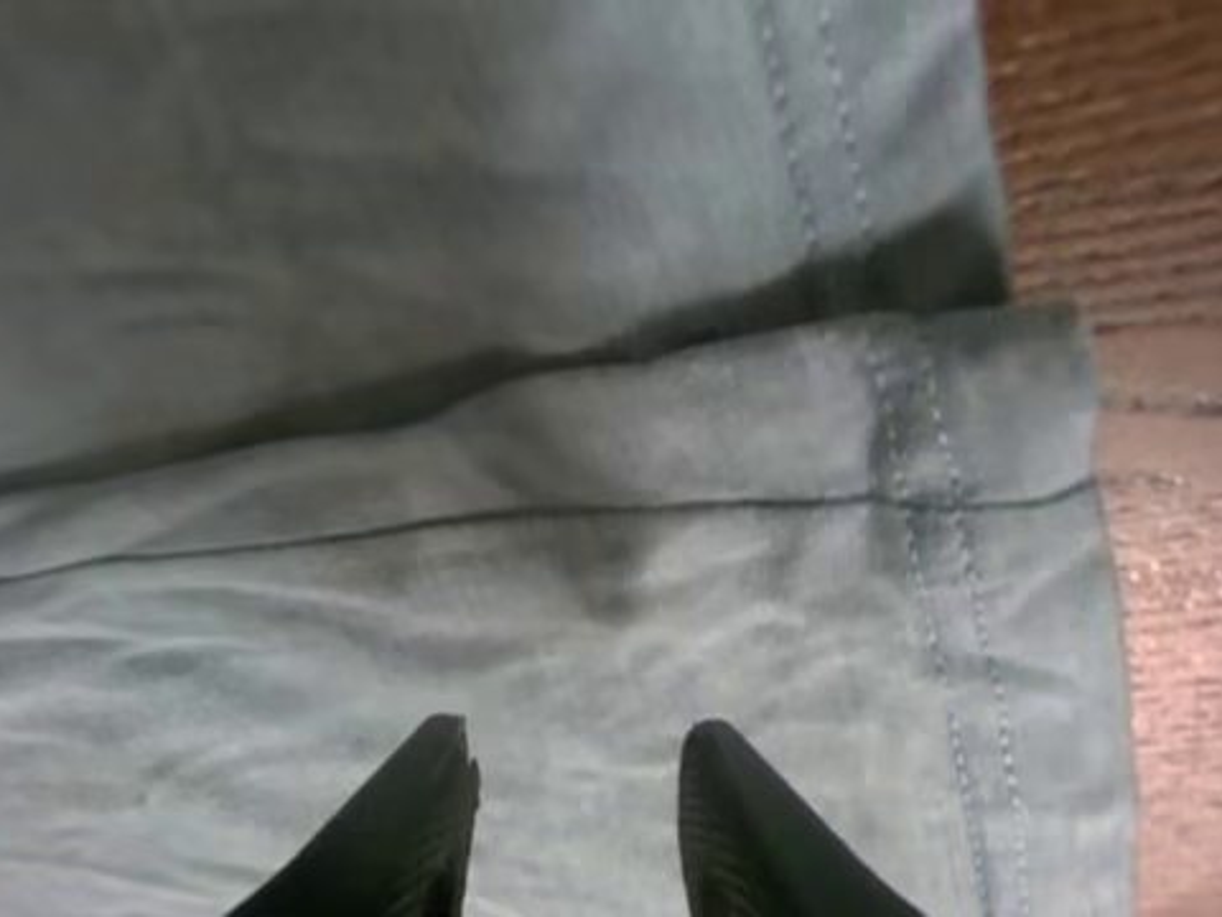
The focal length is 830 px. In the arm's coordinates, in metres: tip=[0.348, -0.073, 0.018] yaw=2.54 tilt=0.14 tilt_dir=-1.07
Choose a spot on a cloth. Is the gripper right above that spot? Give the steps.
Cloth: at (390, 365)
Going straight down, the gripper lands at: (595, 637)
Error right in the picture ≈ -0.027 m
Error up in the picture ≈ 0.038 m
Picture right, in the arm's axes = (cos(yaw), sin(yaw)) = (cos(2.54), sin(2.54)) = (-0.824, 0.566)
Picture up, in the arm's axes = (-sin(yaw), cos(yaw)) = (-0.566, -0.824)
Move = error right · picture right + error up · picture up = -0.027 · (-0.824, 0.566) + 0.038 · (-0.566, -0.824) = (0.001, -0.047) m
Goal = tip + move = (0.348, -0.073) + (0.001, -0.047) = (0.349, -0.120) m
Length of the move = √(0.001² + (-0.047)²) = 0.047 m
Lined up (within 0.02 m)? 0.047 ≥ 0.02, so no
